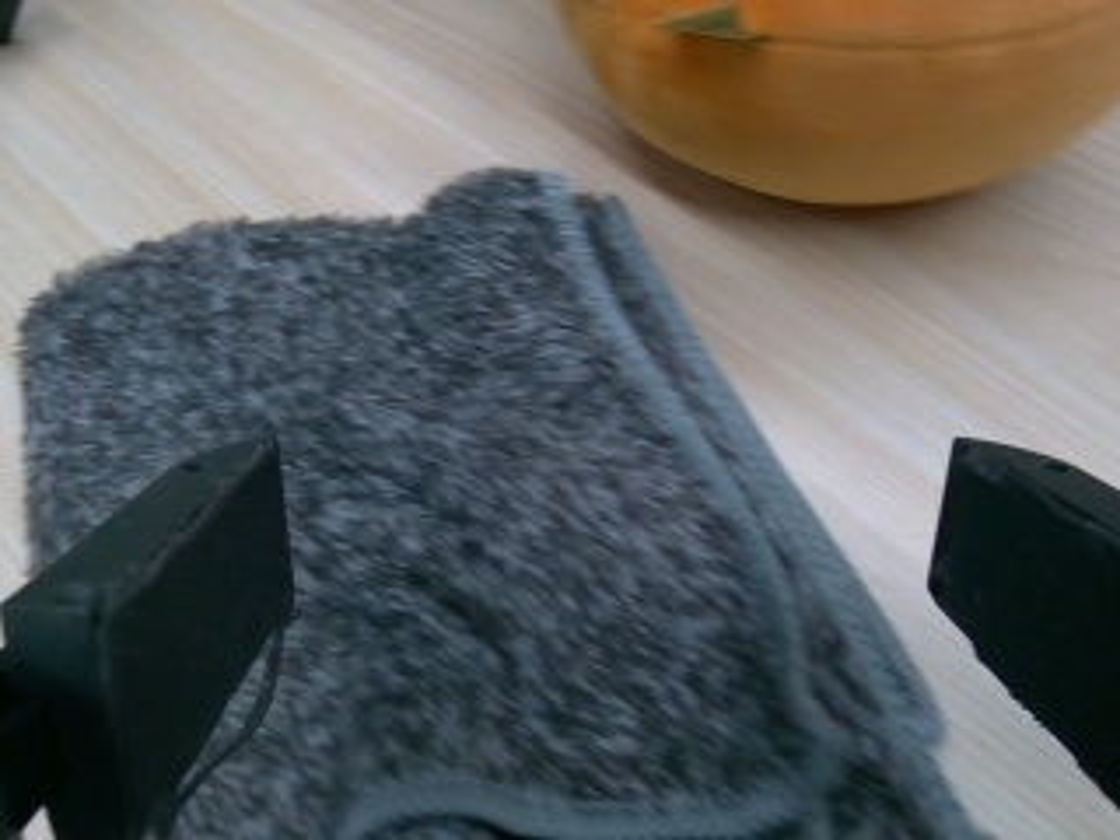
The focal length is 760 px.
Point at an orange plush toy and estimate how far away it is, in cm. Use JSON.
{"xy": [831, 99], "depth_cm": 14.7}
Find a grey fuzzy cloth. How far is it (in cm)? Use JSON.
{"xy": [593, 659], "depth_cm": 13.3}
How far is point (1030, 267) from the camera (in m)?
0.18
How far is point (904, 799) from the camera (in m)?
0.13
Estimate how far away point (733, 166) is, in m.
0.17
